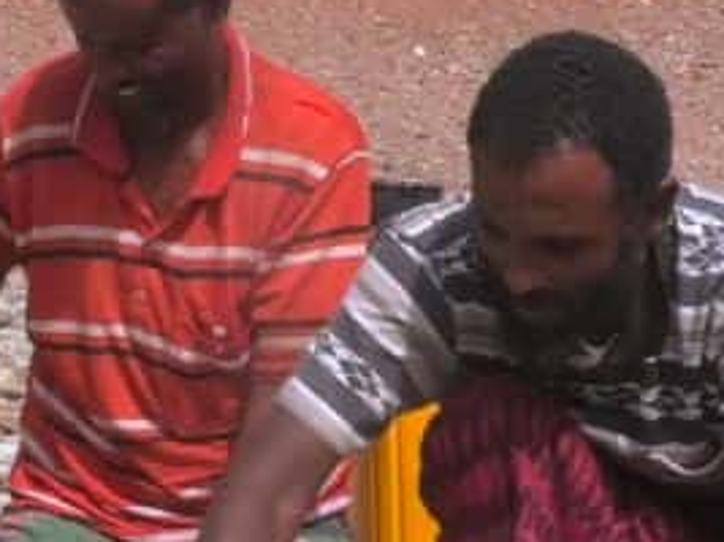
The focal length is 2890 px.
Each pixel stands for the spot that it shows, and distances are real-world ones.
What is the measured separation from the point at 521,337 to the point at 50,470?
77 cm

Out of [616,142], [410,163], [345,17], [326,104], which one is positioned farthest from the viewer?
[345,17]

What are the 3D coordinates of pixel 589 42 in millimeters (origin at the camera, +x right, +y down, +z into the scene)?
(254, -255, 3244)

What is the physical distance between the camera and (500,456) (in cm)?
344

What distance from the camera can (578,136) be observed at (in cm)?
306

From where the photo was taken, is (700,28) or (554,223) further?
(700,28)

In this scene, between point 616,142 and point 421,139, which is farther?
point 421,139

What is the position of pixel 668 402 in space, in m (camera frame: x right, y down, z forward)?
(0.36, 0.15, 3.40)

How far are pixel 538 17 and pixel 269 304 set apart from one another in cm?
1324

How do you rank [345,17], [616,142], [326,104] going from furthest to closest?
[345,17] → [326,104] → [616,142]

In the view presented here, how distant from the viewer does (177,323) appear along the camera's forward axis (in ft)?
12.1

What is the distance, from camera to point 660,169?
124 inches

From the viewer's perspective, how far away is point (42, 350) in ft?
12.4

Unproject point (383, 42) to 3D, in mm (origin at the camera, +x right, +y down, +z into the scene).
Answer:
(121, -1287, 16344)

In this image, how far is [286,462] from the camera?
10.7ft

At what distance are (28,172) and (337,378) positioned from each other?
66cm

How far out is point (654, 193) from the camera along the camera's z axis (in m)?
3.16

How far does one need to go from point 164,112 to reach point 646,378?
72 centimetres

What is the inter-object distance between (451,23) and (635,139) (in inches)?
534

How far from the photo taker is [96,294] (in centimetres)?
371

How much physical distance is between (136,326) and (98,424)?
15 centimetres

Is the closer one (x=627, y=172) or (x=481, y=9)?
(x=627, y=172)

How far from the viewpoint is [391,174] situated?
42.2 ft
